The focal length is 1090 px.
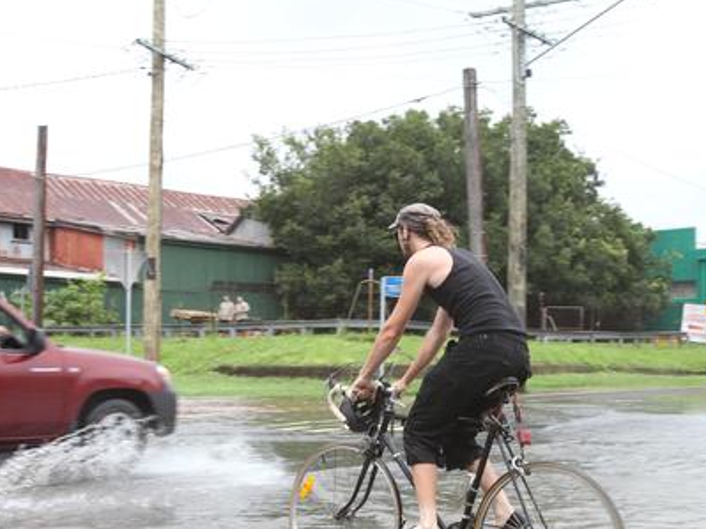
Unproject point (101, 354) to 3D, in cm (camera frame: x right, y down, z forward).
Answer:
(-233, 84, 1012)

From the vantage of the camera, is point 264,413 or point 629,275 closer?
point 264,413

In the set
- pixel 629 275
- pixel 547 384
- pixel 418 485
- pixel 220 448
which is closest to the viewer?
pixel 418 485

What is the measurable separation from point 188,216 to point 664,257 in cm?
2475

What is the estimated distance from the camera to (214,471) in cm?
1053

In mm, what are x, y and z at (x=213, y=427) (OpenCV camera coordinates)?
(-1980, 2305, 15494)

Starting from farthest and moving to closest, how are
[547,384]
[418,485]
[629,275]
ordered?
[629,275]
[547,384]
[418,485]

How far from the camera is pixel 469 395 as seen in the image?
202 inches

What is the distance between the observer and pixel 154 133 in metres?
24.5

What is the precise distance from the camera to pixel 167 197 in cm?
5346

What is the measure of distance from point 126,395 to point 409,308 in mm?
5597

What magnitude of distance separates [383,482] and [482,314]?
1.15 m

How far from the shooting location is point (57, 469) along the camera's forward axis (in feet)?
31.7

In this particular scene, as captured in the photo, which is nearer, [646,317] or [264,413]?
[264,413]

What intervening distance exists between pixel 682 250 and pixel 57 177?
3471 cm

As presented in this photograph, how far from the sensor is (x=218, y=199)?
189 ft

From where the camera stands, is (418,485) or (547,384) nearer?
(418,485)

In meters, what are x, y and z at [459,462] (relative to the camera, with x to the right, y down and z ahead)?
(0.52, 0.97, 5.39)

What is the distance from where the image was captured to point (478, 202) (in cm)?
2392

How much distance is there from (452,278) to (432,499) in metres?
1.07

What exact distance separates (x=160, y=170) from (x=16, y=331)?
15205 millimetres

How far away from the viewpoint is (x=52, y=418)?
9542 millimetres

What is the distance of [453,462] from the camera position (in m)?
5.38
